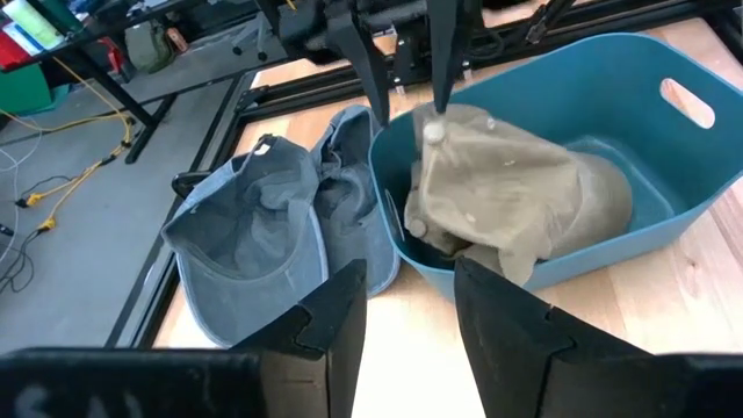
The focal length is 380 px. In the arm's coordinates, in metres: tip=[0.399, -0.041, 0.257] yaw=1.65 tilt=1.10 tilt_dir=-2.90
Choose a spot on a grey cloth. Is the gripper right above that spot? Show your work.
Grey cloth: pixel (346, 207)
Spot straight below the gripper: below the image
Error right in the image ≈ -0.127 m
Error up in the image ≈ 0.271 m
Image right, in the arm's axes = (cos(yaw), sin(yaw)) = (cos(1.65), sin(1.65)) = (-0.079, 0.997)
Image up, in the arm's axes = (-sin(yaw), cos(yaw)) = (-0.997, -0.079)
Move = error right · image right + error up · image up = -0.127 · (-0.079, 0.997) + 0.271 · (-0.997, -0.079) = (-0.260, -0.148) m
New position = tip + move = (0.399, -0.041) + (-0.260, -0.148) = (0.139, -0.189) m
Distance to move = √((-0.260)² + (-0.148)²) = 0.299 m
Lined up (within 0.02 m)? 0.299 ≥ 0.02, so no
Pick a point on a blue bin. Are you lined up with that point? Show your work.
Blue bin: pixel (578, 96)
Spot straight below the gripper: below the image
Error right in the image ≈ 0.160 m
Error up in the image ≈ 0.297 m
Image right, in the arm's axes = (cos(yaw), sin(yaw)) = (cos(1.65), sin(1.65)) = (-0.079, 0.997)
Image up, in the arm's axes = (-sin(yaw), cos(yaw)) = (-0.997, -0.079)
Move = error right · image right + error up · image up = 0.160 · (-0.079, 0.997) + 0.297 · (-0.997, -0.079) = (-0.309, 0.136) m
New position = tip + move = (0.399, -0.041) + (-0.309, 0.136) = (0.090, 0.095) m
Distance to move = √((-0.309)² + 0.136²) = 0.338 m
Lined up (within 0.02 m)? 0.338 ≥ 0.02, so no
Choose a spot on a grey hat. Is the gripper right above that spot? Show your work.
Grey hat: pixel (244, 236)
Spot straight below the gripper: below the image
Error right in the image ≈ -0.275 m
Error up in the image ≈ 0.259 m
Image right, in the arm's axes = (cos(yaw), sin(yaw)) = (cos(1.65), sin(1.65)) = (-0.079, 0.997)
Image up, in the arm's axes = (-sin(yaw), cos(yaw)) = (-0.997, -0.079)
Move = error right · image right + error up · image up = -0.275 · (-0.079, 0.997) + 0.259 · (-0.997, -0.079) = (-0.236, -0.295) m
New position = tip + move = (0.399, -0.041) + (-0.236, -0.295) = (0.163, -0.336) m
Distance to move = √((-0.236)² + (-0.295)²) = 0.378 m
Lined up (within 0.02 m)? 0.378 ≥ 0.02, so no
